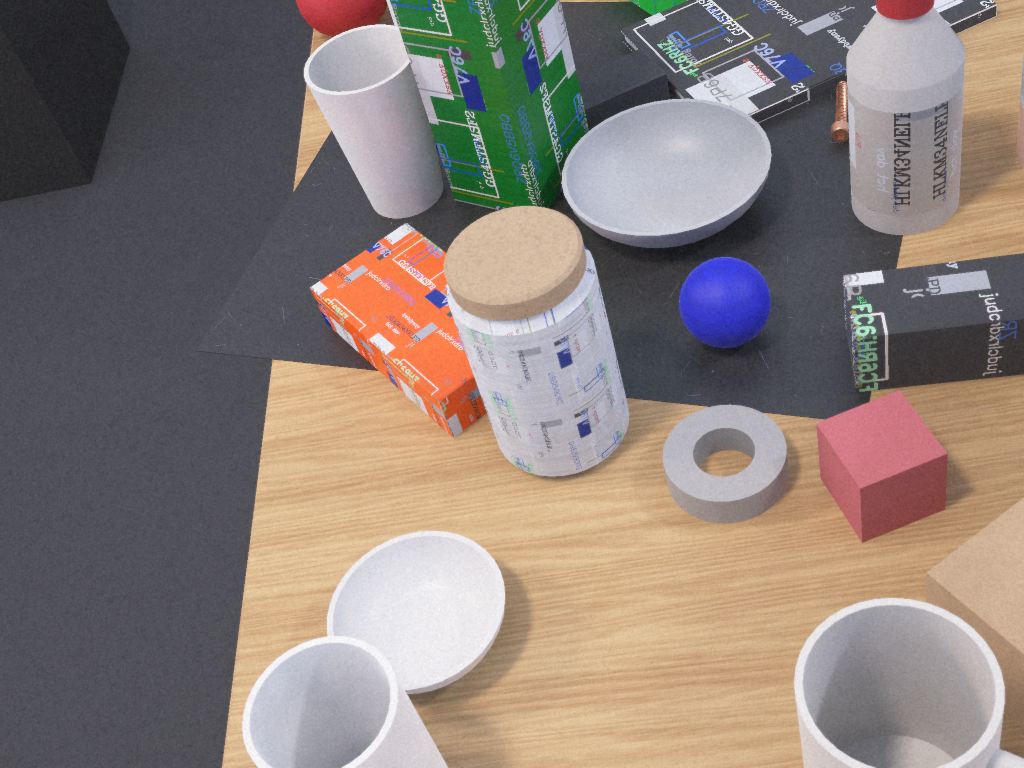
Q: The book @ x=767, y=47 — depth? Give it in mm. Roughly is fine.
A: Around 916 mm
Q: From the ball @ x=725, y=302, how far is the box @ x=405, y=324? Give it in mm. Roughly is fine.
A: Around 188 mm
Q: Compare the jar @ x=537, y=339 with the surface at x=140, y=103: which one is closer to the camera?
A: The jar @ x=537, y=339
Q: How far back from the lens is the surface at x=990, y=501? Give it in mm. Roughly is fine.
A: Around 649 mm
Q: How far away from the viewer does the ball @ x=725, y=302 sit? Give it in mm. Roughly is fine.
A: Around 716 mm
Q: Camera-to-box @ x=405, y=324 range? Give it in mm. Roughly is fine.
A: Around 774 mm
